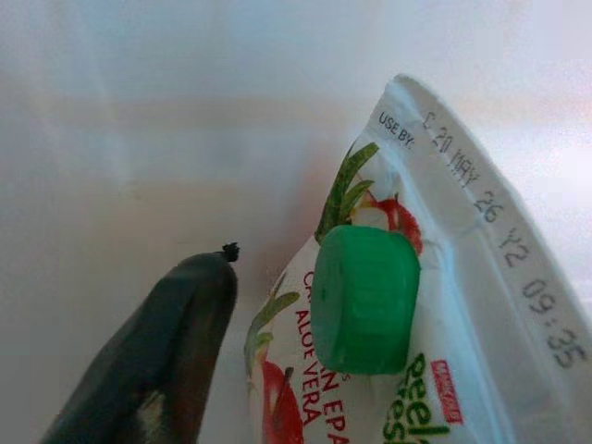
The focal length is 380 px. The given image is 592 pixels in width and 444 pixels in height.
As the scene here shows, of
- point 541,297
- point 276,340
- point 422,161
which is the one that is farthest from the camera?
point 276,340

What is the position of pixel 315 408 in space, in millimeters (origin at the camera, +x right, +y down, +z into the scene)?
(4, 44, 89)

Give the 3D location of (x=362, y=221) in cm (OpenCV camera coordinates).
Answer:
(1.4, 0.0, 8.6)

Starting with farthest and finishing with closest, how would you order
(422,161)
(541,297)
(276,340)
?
(276,340)
(422,161)
(541,297)

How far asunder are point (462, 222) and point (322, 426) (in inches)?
2.25

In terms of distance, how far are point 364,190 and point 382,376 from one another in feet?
0.13

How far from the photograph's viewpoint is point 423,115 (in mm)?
76

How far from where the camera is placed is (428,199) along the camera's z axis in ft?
0.23

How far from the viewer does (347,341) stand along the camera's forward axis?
70 millimetres

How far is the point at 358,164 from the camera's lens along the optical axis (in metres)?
0.09

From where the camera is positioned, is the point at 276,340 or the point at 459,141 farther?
the point at 276,340

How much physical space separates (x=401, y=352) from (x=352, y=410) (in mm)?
21

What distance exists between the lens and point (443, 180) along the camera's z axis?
0.07m

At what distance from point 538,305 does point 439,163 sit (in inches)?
1.14

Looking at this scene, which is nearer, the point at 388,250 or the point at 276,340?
the point at 388,250

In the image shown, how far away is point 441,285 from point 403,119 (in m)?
0.04

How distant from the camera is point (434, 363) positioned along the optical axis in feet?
0.20

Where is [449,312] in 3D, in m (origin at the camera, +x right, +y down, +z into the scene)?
(0.025, 0.015, 0.062)

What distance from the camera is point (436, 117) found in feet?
0.24

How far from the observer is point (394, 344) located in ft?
0.23

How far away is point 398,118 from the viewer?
8.2 centimetres

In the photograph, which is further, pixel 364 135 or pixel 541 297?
pixel 364 135

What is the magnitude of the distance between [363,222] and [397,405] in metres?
0.04
